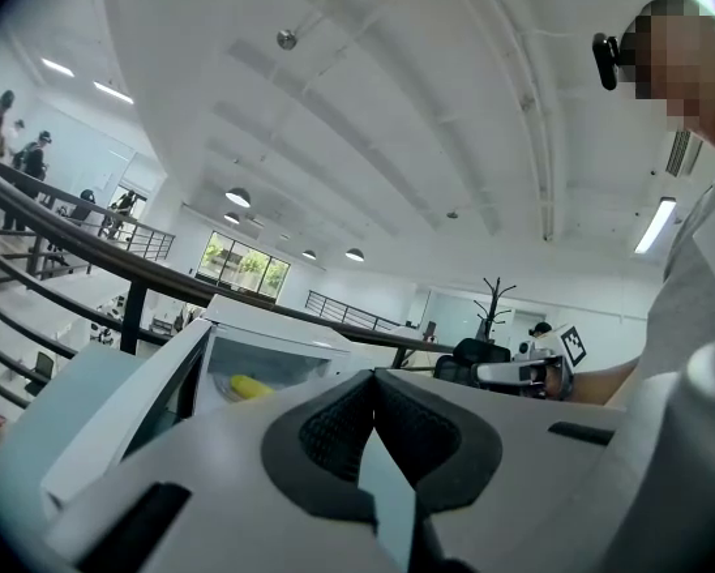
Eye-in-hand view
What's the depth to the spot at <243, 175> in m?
Its depth is about 3.81 m.
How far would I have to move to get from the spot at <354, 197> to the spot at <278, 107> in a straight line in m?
Somewhere around 2.32 m.
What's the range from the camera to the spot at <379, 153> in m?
Depth: 2.98 m.
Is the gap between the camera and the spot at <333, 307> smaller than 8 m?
Yes.
